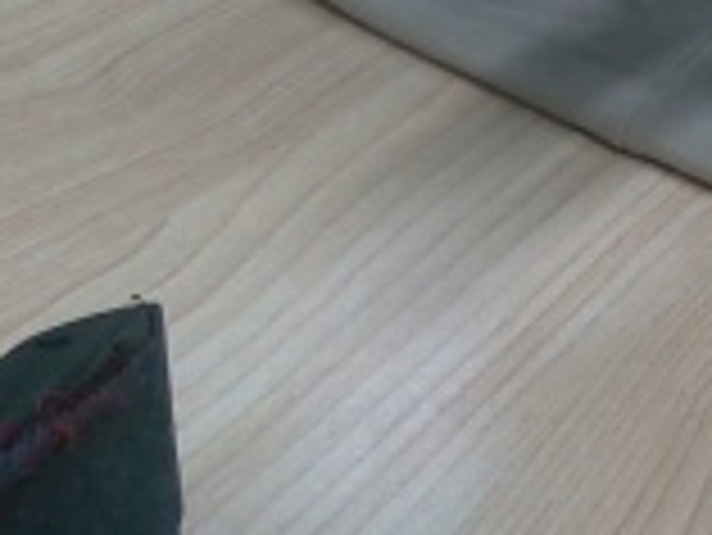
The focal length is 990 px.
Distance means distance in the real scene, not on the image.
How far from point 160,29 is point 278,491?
13.8 centimetres

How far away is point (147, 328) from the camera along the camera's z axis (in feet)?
0.297

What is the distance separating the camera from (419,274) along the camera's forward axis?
0.647ft

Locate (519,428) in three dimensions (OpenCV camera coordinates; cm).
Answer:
(2.9, 2.8, 17.0)

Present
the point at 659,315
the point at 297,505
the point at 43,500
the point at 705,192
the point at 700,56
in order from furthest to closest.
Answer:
the point at 700,56 > the point at 705,192 > the point at 659,315 > the point at 297,505 > the point at 43,500

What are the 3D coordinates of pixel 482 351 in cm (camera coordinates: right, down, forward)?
(2.4, 1.6, 18.3)

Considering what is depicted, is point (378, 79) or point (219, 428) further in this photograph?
point (378, 79)

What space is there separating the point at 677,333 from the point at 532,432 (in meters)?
0.040

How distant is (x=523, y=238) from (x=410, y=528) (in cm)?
7.3

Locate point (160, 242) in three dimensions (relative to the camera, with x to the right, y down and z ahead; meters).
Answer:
(-0.037, -0.005, 0.202)

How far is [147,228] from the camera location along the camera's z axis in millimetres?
205

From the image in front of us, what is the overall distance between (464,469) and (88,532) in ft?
0.310

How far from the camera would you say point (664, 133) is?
0.223m

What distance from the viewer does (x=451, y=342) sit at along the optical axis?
184 millimetres

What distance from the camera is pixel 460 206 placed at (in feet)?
0.695

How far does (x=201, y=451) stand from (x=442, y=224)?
7.1cm

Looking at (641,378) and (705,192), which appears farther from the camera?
(705,192)

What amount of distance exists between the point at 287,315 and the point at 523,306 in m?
0.045

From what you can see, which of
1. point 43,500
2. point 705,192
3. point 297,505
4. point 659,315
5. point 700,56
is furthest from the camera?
point 700,56

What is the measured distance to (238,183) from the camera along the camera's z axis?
21.5 cm

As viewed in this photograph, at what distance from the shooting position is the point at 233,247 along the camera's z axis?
0.663 ft

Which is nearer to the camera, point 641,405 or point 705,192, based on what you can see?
point 641,405

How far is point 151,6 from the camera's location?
26.3cm
